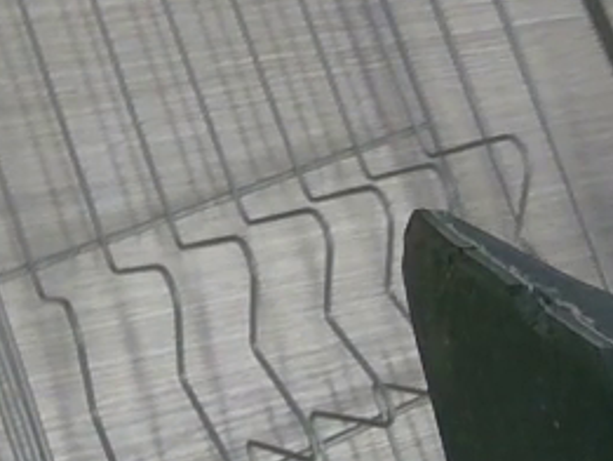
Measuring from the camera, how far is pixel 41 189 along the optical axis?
1.229 ft

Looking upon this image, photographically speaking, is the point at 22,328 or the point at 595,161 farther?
the point at 595,161

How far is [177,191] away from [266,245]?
0.153 ft

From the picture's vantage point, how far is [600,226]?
19.07 inches

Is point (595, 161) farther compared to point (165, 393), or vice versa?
point (595, 161)

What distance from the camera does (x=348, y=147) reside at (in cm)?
43.4

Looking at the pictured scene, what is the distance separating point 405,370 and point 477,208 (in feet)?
0.28

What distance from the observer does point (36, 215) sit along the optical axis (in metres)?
0.37

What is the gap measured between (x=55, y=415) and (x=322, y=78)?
0.626 ft

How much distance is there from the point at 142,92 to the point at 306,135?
79mm

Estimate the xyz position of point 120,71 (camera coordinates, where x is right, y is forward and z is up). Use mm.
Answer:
(-80, 390, 68)

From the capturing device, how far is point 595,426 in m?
0.10

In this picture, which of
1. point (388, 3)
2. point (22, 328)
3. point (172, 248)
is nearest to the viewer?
point (22, 328)

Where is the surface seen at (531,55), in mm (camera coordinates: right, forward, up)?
(112, 478, 88)

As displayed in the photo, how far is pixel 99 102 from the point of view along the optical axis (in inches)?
15.26

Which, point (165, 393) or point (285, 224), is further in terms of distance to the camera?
point (285, 224)

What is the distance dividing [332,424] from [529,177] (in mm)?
155

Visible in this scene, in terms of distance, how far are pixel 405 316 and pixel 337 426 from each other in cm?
5.8

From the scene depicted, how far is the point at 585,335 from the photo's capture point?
0.10m

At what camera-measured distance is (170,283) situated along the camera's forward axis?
1.290ft

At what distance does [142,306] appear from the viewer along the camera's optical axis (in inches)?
15.31

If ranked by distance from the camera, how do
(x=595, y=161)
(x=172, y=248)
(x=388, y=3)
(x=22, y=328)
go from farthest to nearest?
1. (x=595, y=161)
2. (x=388, y=3)
3. (x=172, y=248)
4. (x=22, y=328)

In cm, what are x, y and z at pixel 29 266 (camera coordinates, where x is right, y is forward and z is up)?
(-11.3, 36.8, -1.5)
